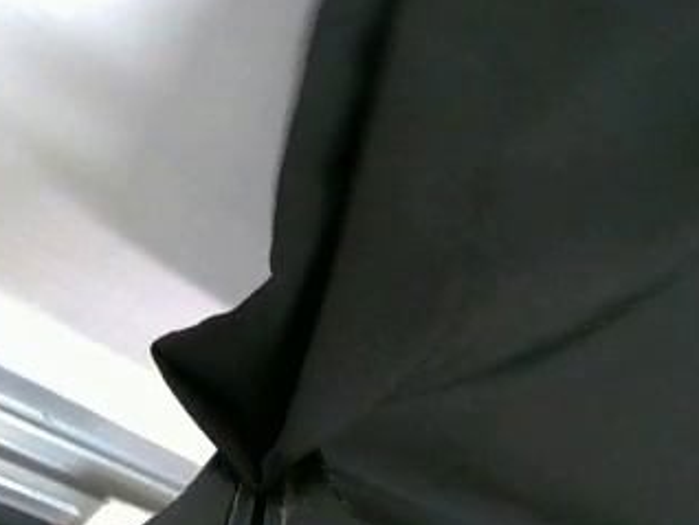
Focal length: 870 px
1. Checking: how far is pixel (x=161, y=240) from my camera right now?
~251mm.
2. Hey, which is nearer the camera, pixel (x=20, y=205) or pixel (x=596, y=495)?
Pixel (x=20, y=205).
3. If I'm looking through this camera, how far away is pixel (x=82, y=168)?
~233mm.
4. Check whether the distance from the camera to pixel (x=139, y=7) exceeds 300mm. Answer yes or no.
No.
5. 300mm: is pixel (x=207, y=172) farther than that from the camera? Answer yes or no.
No.
